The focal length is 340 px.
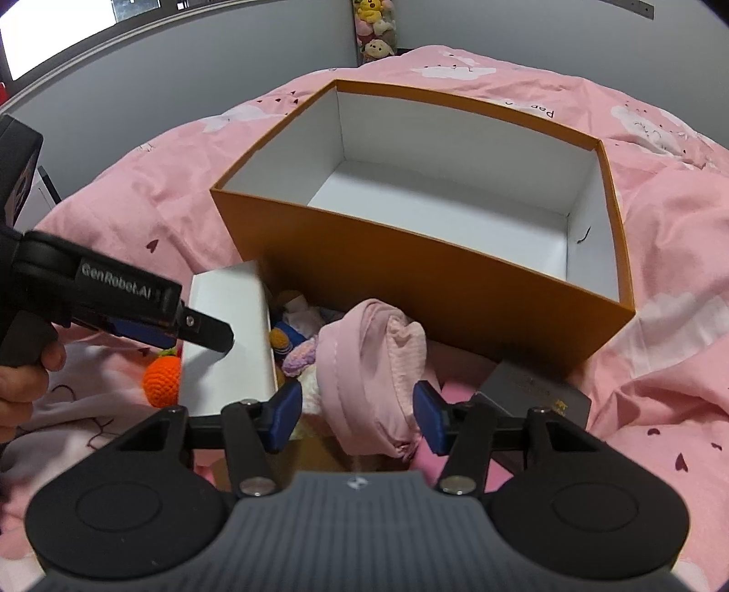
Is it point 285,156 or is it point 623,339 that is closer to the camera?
point 623,339

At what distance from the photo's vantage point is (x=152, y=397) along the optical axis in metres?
0.201

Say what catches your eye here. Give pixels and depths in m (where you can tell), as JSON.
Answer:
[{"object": "pink cloth roll", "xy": [372, 378]}, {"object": "pink bedspread", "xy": [674, 218]}, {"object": "orange box", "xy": [423, 283], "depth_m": 0.217}]

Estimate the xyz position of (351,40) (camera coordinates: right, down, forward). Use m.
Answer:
(-0.053, -1.761, 1.744)

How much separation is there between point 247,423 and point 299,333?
0.566 ft

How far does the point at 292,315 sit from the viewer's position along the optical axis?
0.263 metres

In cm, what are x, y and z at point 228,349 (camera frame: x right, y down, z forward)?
(-8.0, 2.6, 19.8)

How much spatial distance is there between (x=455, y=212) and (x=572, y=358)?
8.07 inches

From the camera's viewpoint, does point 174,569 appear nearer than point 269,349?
Yes

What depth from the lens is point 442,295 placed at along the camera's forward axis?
0.217 m

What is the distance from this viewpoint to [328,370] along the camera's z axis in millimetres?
156

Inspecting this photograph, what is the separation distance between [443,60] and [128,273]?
1.158m

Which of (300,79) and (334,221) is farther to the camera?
(300,79)

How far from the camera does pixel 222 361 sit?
197 mm

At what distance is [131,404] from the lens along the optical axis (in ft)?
0.584

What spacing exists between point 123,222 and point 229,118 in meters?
0.434

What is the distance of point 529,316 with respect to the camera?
0.192 metres

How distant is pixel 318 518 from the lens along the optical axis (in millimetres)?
48
